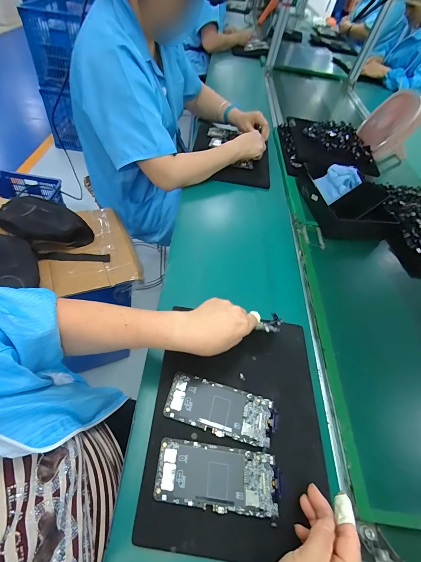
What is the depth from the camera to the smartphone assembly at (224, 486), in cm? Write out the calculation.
Edges: (156, 467), (279, 490)
True size across the line of sight: about 16.6 cm
Size in pixels = sqrt((279 - 156)^2 + (490 - 467)^2) = 125 px
Focal length: about 270 px
Distance = focal length * true size / size in pixels = 270 * 16.6 / 125 = 35.9 cm
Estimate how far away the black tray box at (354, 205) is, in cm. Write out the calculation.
Edges: (298, 171), (394, 229)
True size across the line of sight: about 28.7 cm
Size in pixels = sqrt((394 - 298)^2 + (229 - 171)^2) = 112 px
Distance = focal length * true size / size in pixels = 270 * 28.7 / 112 = 69.2 cm
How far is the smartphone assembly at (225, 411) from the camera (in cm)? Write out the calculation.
Edges: (167, 395), (274, 428)
True size across the line of sight: about 17.0 cm
Size in pixels = sqrt((274 - 167)^2 + (428 - 395)^2) = 112 px
Distance = focal length * true size / size in pixels = 270 * 17.0 / 112 = 41.0 cm
